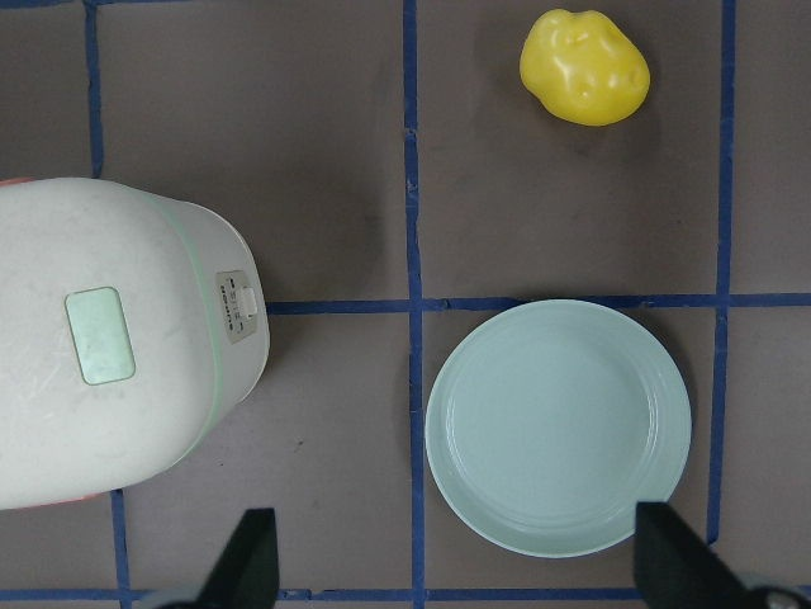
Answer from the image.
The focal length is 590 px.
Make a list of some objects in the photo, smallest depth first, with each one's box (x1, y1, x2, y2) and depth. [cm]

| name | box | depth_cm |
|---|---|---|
| white rice cooker | [0, 179, 270, 509] | 28.4 |
| yellow plastic vegetable | [520, 9, 650, 126] | 40.0 |
| light green plate | [426, 301, 691, 557] | 46.6 |

